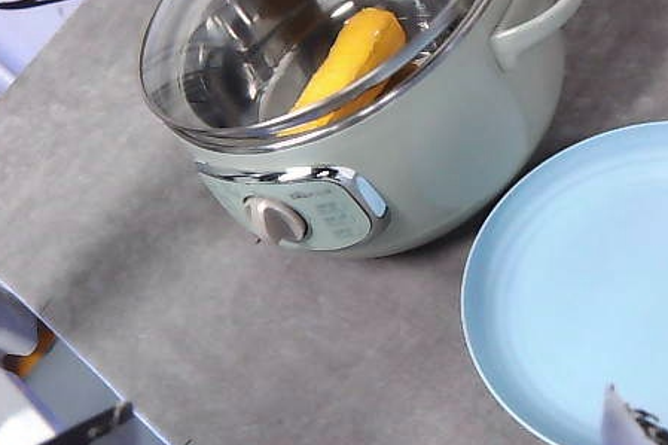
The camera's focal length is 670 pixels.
**Is the steamer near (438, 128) less than 40 cm from where the fingers end?**
Yep

**Which is more near to the fingers, the lid or the corn?**
corn

